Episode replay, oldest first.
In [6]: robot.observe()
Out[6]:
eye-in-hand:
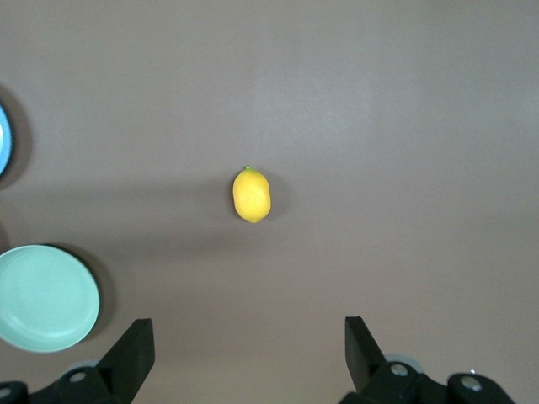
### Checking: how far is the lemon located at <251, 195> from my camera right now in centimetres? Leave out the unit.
51.1

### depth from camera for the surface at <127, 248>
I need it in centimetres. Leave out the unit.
57.4

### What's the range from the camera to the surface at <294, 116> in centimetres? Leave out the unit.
54.2

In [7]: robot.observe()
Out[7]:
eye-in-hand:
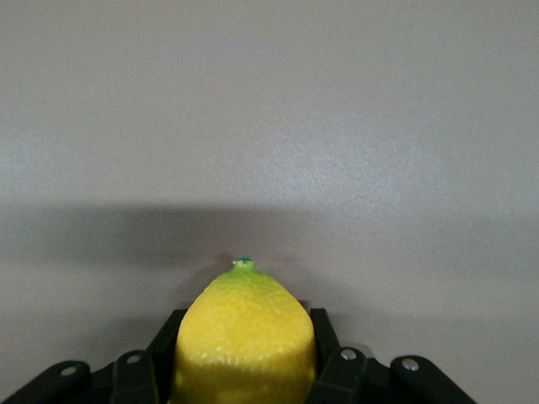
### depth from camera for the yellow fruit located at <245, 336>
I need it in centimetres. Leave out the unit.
11.2

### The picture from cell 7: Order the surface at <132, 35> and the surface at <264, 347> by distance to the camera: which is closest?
surface at <264, 347>

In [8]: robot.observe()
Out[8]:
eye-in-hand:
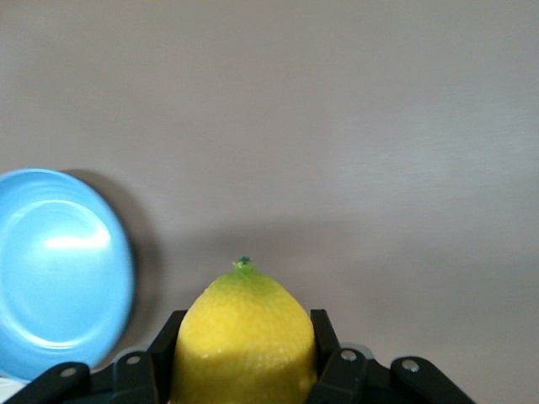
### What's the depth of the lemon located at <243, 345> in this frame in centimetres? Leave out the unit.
12.0

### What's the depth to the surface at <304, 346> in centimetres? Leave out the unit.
12.8

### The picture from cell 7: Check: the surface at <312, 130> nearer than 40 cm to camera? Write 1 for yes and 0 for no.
1

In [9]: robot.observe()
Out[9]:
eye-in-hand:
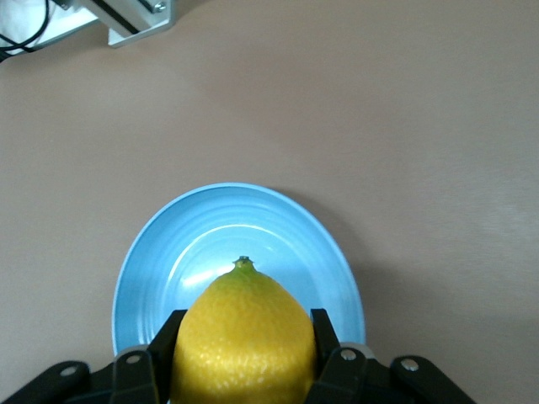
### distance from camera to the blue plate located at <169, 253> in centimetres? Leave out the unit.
26.7

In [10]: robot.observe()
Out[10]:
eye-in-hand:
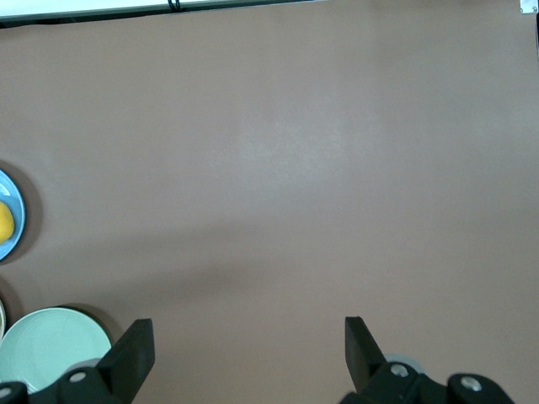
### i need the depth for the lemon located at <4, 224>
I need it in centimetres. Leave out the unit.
54.5

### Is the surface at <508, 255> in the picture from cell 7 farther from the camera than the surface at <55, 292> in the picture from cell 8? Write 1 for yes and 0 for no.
0

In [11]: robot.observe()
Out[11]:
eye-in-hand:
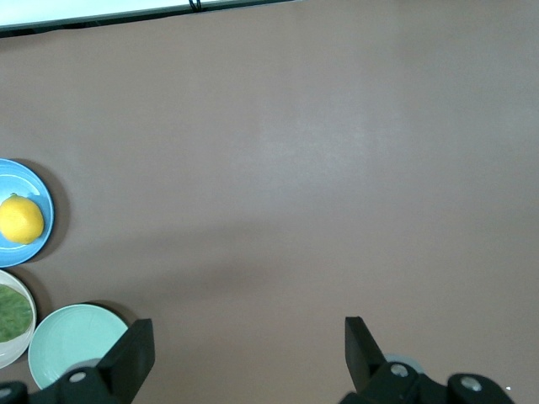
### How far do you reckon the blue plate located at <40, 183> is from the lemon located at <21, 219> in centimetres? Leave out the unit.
7.0

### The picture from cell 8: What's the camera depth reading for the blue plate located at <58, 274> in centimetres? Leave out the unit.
30.6

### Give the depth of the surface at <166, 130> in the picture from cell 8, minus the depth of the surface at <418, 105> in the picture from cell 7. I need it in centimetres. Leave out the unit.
13.9

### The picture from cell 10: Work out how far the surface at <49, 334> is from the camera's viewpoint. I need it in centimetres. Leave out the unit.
59.6

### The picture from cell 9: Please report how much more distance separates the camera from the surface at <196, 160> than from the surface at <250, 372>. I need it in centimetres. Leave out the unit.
17.5

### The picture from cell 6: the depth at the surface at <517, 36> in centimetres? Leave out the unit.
53.0

